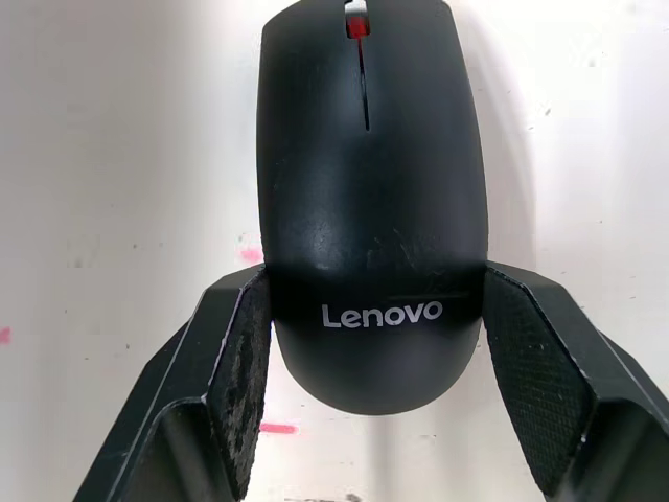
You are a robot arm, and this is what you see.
Would you say the surface at (x=585, y=388) is behind the surface at (x=417, y=264), depth-wise, from the camera's view?
no
Depth reading at the surface at (x=375, y=84)? Round it. Use a full sentence.
The surface at (x=375, y=84) lies at roughly 4 inches from the camera.
The surface at (x=275, y=21) and the surface at (x=107, y=329): distance? Round it. Use a full sentence.
Between the surface at (x=275, y=21) and the surface at (x=107, y=329), the distance is 4 inches.
From the camera, how far is the surface at (x=208, y=95)? Round it. Use a full sentence.
The surface at (x=208, y=95) appears at a camera distance of 5 inches.
Estimate the camera's range to the surface at (x=275, y=21). Round it. Use a full sentence.
The surface at (x=275, y=21) sits 4 inches from the camera.
how far apart the surface at (x=417, y=264) and the surface at (x=208, y=95)
Round it. Use a full sentence.
The surface at (x=208, y=95) lies at a distance from the surface at (x=417, y=264) of about 4 inches.
Which has the larger distance to the camera, the surface at (x=215, y=332) or the surface at (x=107, y=329)? Use a full sentence.
Between the surface at (x=215, y=332) and the surface at (x=107, y=329), the more distant from the lens is the surface at (x=107, y=329).
If you stretched a string from the surface at (x=215, y=332) straight to the surface at (x=585, y=388), how long would it be? Round it. Use a full sentence.
Going straight from the surface at (x=215, y=332) to the surface at (x=585, y=388) covers 2 inches.
